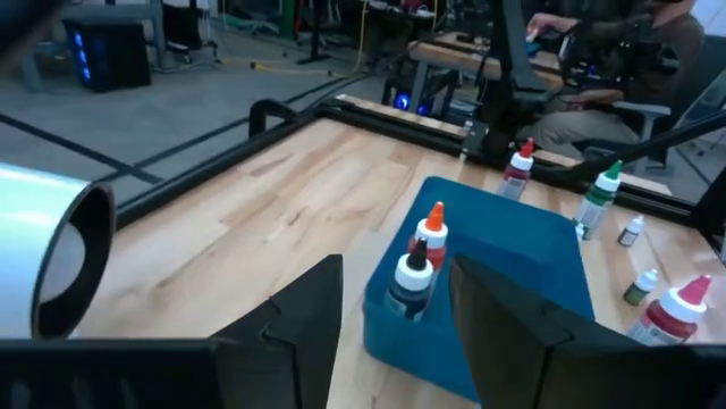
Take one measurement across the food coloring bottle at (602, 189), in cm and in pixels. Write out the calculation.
True size: about 10.1 cm
Edges: (584, 227), (617, 161)
Size in the image = sqrt((617 - 584)^2 + (227 - 161)^2) = 74 px
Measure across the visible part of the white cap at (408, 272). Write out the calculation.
True size: about 2.7 cm
Edges: (395, 269), (431, 278)
Size in the image = sqrt((431 - 395)^2 + (278 - 269)^2) = 37 px
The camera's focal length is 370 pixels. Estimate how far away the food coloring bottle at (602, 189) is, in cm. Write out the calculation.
Distance from the camera = focal length * true size / size in the image = 370 * 10.1 / 74 = 50.5 cm
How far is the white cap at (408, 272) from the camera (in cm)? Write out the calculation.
Distance from the camera = focal length * true size / size in the image = 370 * 2.7 / 37 = 27.0 cm
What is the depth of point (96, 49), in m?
2.87
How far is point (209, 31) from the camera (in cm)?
471.1
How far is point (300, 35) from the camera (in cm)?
549.0
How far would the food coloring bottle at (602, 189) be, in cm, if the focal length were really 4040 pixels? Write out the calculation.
Distance from the camera = focal length * true size / size in the image = 4040 * 10.1 / 74 = 551.4 cm
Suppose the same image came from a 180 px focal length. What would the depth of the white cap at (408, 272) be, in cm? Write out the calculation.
Distance from the camera = focal length * true size / size in the image = 180 * 2.7 / 37 = 13.1 cm
